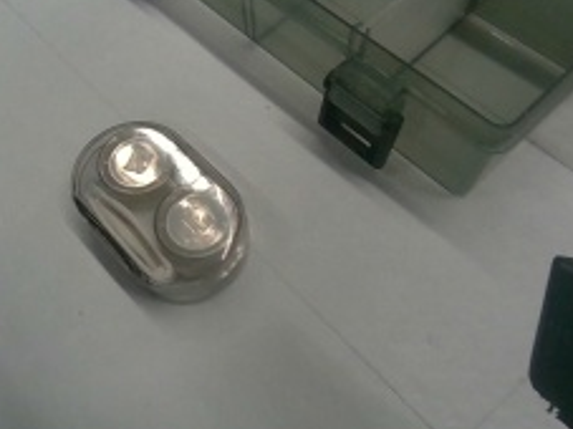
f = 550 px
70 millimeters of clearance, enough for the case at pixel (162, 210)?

yes

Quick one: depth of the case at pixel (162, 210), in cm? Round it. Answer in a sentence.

The estimated depth of the case at pixel (162, 210) from the camera is 17 centimeters.

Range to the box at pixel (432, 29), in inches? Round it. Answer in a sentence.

From the lens, the box at pixel (432, 29) is about 7 inches away.

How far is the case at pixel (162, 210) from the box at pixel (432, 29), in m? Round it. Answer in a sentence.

The segment joining the case at pixel (162, 210) and the box at pixel (432, 29) has a length of 0.11 meters.

